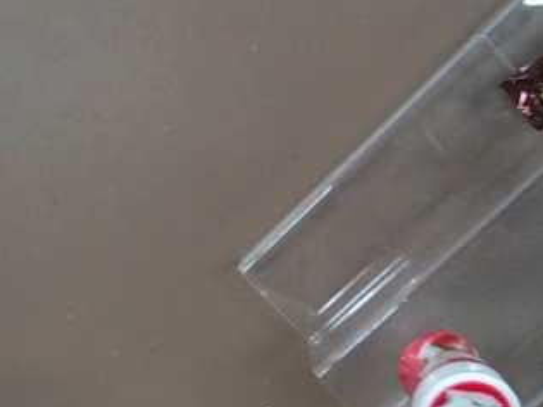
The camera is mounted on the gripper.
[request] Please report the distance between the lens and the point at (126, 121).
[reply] Somewhere near 504 mm.
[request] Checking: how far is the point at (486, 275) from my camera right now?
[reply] It's roughly 500 mm from the lens.
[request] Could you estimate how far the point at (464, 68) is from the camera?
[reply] It's 488 mm away.
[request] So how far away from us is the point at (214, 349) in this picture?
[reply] Maybe 517 mm.
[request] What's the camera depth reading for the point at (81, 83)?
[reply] It's about 503 mm away.
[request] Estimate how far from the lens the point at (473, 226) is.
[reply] Looks like 497 mm.
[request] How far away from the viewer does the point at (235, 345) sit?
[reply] Roughly 516 mm.
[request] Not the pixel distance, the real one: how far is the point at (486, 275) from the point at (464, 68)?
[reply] approx 152 mm
